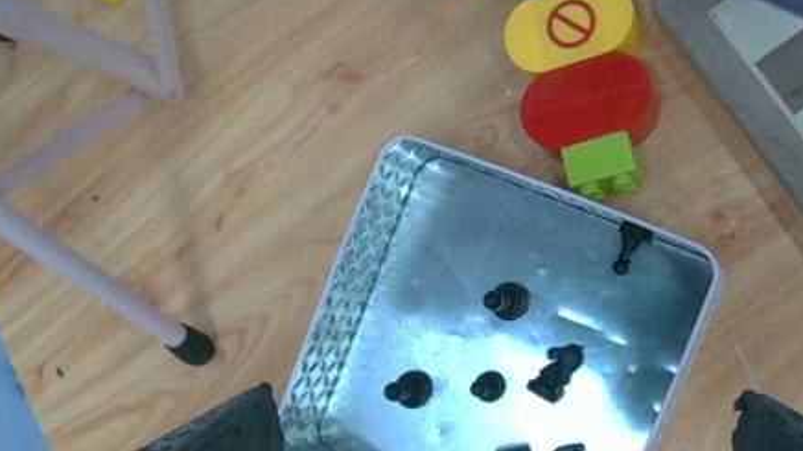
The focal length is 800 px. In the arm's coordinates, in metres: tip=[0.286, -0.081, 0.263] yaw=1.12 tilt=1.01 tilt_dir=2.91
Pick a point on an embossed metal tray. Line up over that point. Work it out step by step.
Embossed metal tray: at (463, 227)
Spot straight below the gripper: (669, 392)
Gap right in the picture ≈ -0.106 m
Gap up in the picture ≈ 0.084 m
Picture right, in the arm's axes = (cos(yaw), sin(yaw)) = (cos(1.12), sin(1.12)) = (0.436, 0.900)
Picture up, in the arm's axes = (-sin(yaw), cos(yaw)) = (-0.900, 0.436)
Move = gap right × picture right + gap up × picture up = -0.106 × (0.436, 0.900) + 0.084 × (-0.900, 0.436) = (-0.122, -0.059) m
New position = tip + move = (0.286, -0.081) + (-0.122, -0.059) = (0.164, -0.140) m
Distance to move = √((-0.122)² + (-0.059)²) = 0.136 m
Lined up before the move (within 0.02 m)? 0.136 ≥ 0.02, so no
